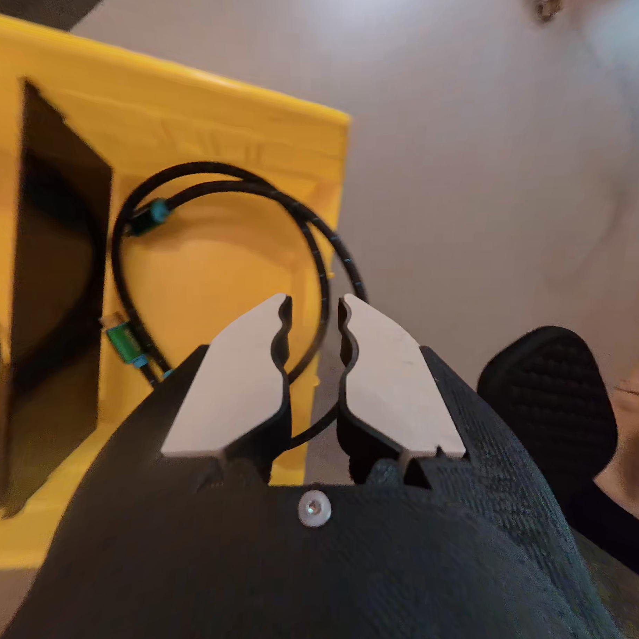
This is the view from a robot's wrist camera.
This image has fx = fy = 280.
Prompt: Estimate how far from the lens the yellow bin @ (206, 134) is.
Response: around 0.143 m

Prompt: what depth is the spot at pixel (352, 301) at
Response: around 0.119 m

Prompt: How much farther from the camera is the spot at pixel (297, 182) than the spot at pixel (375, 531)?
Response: around 0.136 m

